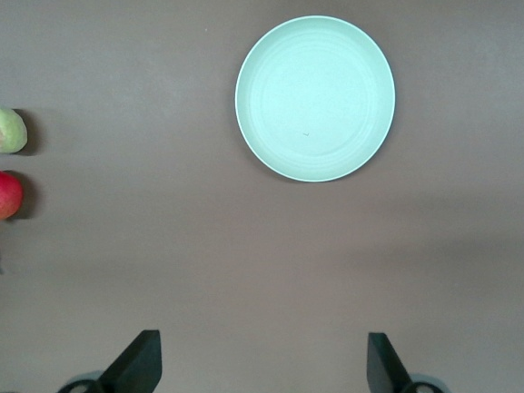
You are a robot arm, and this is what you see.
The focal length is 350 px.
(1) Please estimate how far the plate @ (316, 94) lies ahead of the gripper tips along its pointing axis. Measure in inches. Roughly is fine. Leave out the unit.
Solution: 15
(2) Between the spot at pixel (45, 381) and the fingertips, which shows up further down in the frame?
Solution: the spot at pixel (45, 381)
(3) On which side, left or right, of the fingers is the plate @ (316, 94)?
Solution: right
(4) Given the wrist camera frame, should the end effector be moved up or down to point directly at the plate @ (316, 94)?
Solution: up
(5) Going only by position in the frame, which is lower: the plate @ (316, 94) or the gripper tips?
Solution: the gripper tips
